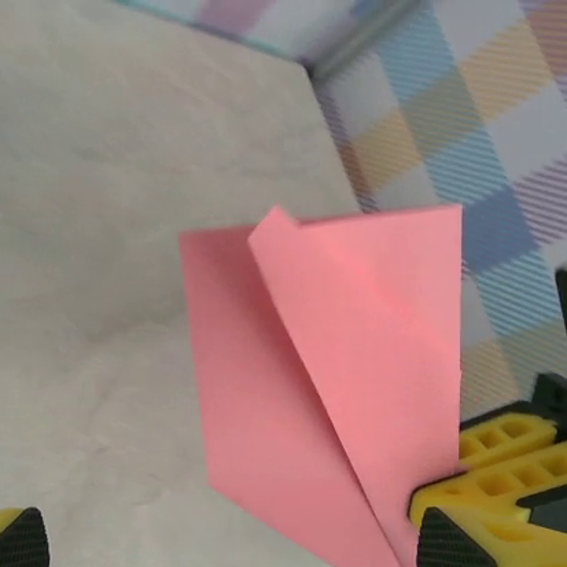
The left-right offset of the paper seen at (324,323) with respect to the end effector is 3 cm right.
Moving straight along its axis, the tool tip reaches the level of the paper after 9 cm.
